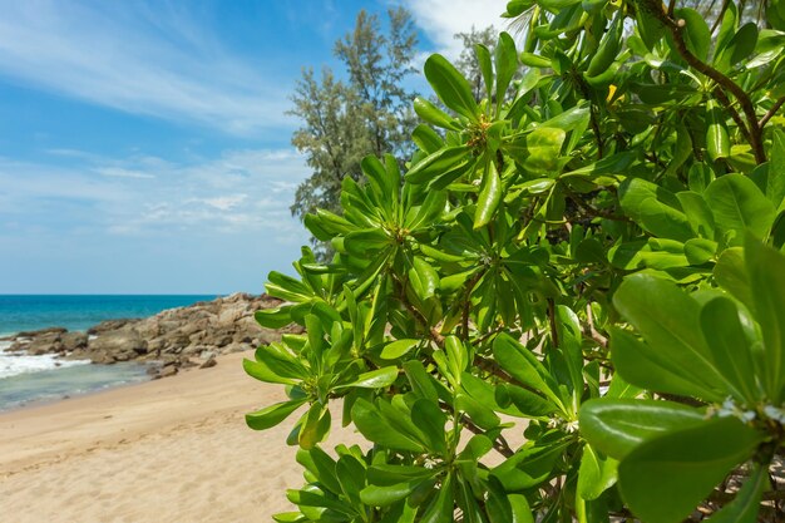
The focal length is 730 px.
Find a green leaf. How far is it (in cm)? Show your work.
Location: (669, 331)
Endpoints: (628, 277), (721, 400)
Span in the image = sqrt((721 - 628)^2 + (400 - 277)^2) = 154 px
Actual span ≈ 12.0 cm
Depth = focal length * actual span / span in the image = 730 * 12.0 / 154 = 56.9 cm
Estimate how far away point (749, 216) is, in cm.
60.6
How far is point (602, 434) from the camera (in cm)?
57.2
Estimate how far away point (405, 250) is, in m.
0.67
